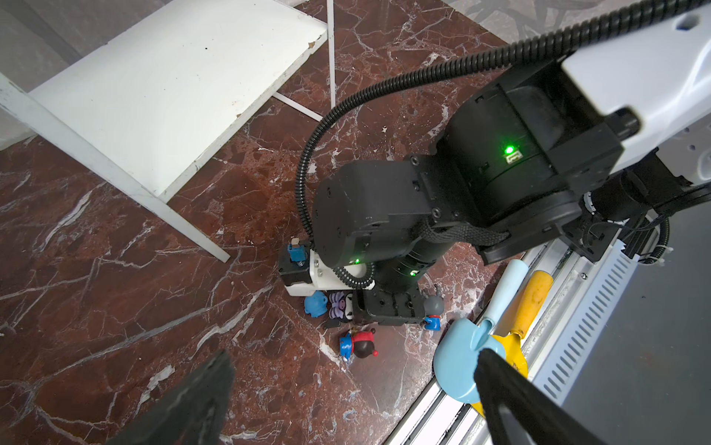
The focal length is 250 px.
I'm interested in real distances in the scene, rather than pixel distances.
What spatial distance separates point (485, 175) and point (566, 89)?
51 millimetres

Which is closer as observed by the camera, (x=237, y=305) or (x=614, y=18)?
(x=614, y=18)

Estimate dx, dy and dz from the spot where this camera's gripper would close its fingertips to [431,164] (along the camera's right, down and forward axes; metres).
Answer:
(0.054, -0.087, 0.077)

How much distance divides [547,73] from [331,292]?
0.967ft

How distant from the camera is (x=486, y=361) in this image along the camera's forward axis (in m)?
0.087

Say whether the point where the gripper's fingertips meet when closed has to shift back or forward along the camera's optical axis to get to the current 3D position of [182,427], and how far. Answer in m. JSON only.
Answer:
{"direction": "back", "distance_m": 0.025}

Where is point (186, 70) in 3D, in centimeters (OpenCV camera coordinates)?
(-18.9, -15.9, 28.1)

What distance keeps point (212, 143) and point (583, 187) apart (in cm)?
29.3

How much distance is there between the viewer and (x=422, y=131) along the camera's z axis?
479 millimetres

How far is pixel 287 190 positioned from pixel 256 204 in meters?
0.054

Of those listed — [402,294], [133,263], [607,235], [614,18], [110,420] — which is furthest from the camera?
[607,235]

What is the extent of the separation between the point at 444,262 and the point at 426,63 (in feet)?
1.384

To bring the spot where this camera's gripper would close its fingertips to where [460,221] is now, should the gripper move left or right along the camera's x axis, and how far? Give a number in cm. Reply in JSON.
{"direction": "right", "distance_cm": 6.8}

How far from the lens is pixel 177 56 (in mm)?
288

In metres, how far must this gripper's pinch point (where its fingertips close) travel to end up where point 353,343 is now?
0.238

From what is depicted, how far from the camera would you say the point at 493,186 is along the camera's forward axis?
0.142 metres

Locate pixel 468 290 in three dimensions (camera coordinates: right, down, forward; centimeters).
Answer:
(16.8, 9.6, 36.7)

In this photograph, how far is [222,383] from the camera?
8.8cm

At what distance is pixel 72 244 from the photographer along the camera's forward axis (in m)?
0.365

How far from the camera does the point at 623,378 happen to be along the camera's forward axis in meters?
0.331

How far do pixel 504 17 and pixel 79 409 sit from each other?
1.044 m

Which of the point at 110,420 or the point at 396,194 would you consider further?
the point at 110,420

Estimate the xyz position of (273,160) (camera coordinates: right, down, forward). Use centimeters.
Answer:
(-14.1, -10.0, 43.8)

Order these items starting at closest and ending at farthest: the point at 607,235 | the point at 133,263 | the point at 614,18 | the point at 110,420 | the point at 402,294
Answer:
the point at 614,18 < the point at 402,294 < the point at 110,420 < the point at 133,263 < the point at 607,235

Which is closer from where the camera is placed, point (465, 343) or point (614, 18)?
point (614, 18)

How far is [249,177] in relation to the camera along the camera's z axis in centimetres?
42.2

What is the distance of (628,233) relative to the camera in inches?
16.18
